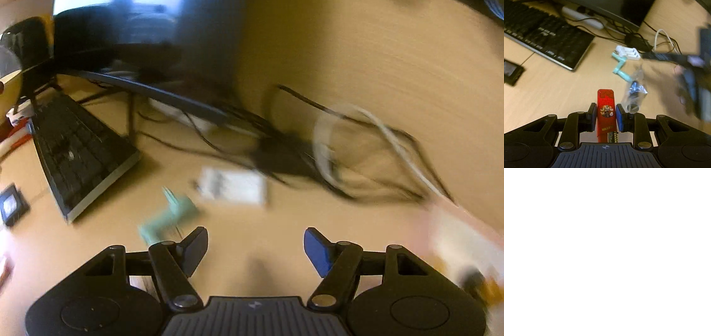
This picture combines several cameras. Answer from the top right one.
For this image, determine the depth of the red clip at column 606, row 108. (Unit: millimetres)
144 mm

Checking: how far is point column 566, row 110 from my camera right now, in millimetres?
235 mm

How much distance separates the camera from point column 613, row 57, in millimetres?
397 mm

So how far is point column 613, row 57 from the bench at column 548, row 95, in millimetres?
231 mm

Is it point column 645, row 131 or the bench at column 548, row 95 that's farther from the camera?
the bench at column 548, row 95

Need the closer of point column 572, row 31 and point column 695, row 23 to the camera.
point column 572, row 31

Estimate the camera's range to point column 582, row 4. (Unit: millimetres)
350 mm

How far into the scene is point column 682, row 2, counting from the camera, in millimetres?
384 mm

